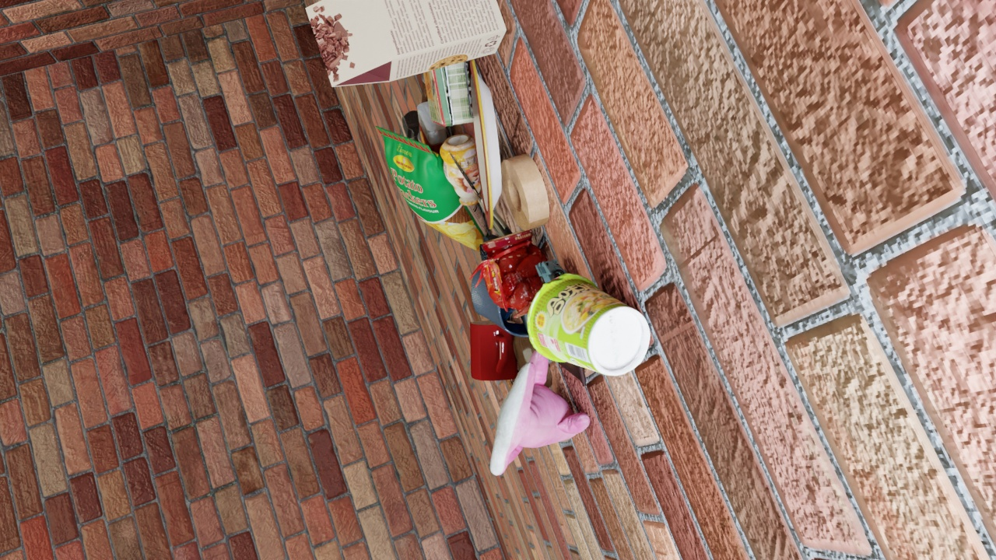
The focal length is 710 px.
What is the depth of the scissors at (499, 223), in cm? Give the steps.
Edge pixels: (452, 156), (510, 233)
Real size across the view ~ 14.5 cm
Size in the image = sqrt((510 - 452)**2 + (233 - 156)**2) = 96 px
Distance from the camera = focal length * real size / size in the image = 710 * 14.5 / 96 = 107.2 cm
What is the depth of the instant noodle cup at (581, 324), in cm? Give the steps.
Edge pixels: (533, 298), (640, 364)
Real size across the view ~ 12.9 cm
Size in the image = sqrt((640 - 533)**2 + (364 - 298)**2) = 126 px
Distance from the camera = focal length * real size / size in the image = 710 * 12.9 / 126 = 72.7 cm
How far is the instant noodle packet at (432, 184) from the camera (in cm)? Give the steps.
Edge pixels: (377, 127), (478, 249)
Real size across the view ~ 27.5 cm
Size in the image = sqrt((478 - 377)**2 + (249 - 127)**2) = 158 px
Distance from the camera = focal length * real size / size in the image = 710 * 27.5 / 158 = 123.6 cm
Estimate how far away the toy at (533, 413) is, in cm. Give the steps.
Edge pixels: (494, 475), (582, 412)
Real size across the view ~ 15.4 cm
Size in the image = sqrt((582 - 494)**2 + (475 - 412)**2) = 108 px
Distance from the camera = focal length * real size / size in the image = 710 * 15.4 / 108 = 101.2 cm
